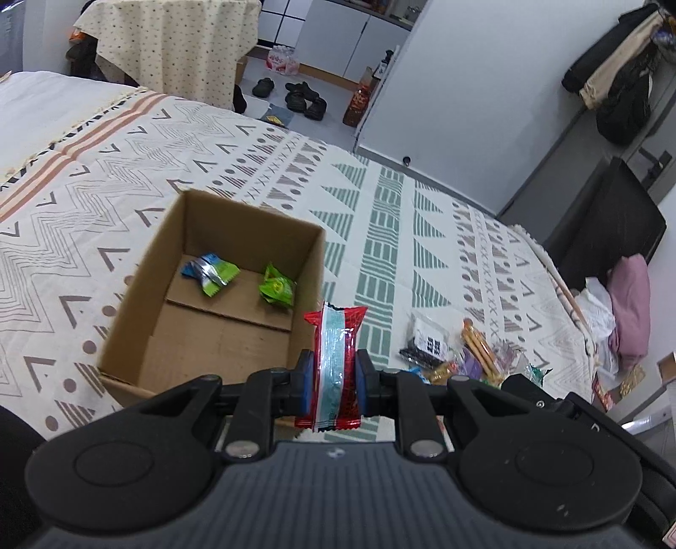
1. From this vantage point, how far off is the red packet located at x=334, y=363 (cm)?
Approx. 13.3 centimetres.
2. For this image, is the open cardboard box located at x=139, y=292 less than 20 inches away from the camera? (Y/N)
Y.
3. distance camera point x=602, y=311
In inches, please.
Approx. 22.3 inches.
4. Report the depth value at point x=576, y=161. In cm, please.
Approx. 106.3 centimetres.
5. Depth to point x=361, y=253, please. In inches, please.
Approx. 18.1 inches.
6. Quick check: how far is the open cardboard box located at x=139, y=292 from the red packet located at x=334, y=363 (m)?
Approx. 0.180 metres.
